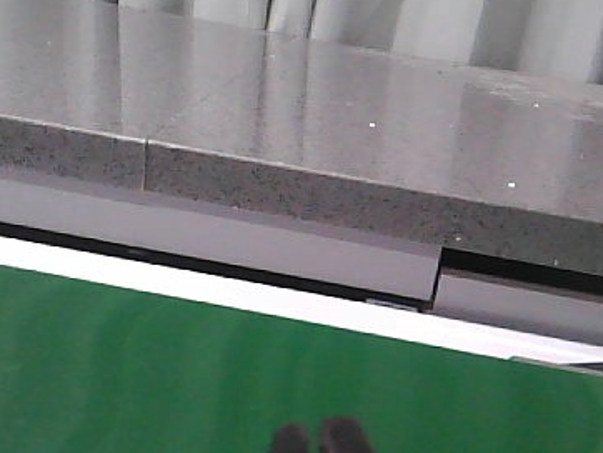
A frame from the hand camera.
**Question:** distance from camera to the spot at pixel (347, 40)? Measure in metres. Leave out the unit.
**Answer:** 1.155

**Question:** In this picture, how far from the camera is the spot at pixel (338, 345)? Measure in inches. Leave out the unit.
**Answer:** 15.8

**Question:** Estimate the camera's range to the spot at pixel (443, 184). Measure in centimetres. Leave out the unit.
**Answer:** 58.9

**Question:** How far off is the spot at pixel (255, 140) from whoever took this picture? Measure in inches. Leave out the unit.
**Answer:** 24.4

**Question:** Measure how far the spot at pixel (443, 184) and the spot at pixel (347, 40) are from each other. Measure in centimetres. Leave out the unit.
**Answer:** 61.1

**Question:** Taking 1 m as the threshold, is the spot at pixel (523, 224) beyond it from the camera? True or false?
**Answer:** False.

